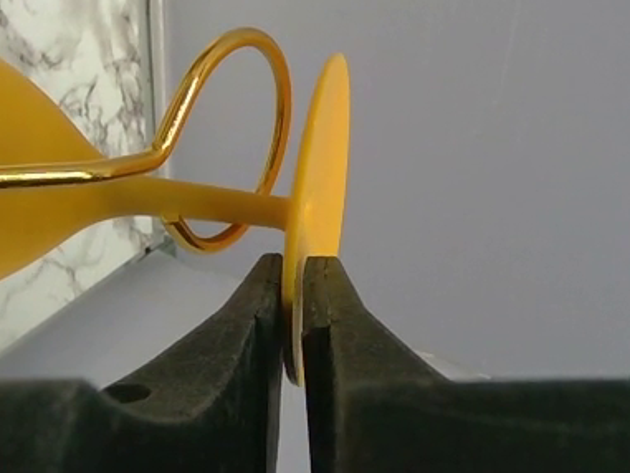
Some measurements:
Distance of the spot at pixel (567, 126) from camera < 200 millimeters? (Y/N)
N
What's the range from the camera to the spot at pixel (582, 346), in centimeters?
roughly 52.8 centimeters
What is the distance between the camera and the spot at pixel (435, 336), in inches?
roughly 23.5 inches
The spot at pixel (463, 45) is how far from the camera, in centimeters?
roughly 45.7 centimeters
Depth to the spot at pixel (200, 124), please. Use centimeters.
roughly 60.9 centimeters
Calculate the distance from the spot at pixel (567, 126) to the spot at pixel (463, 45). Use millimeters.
roughly 93 millimeters
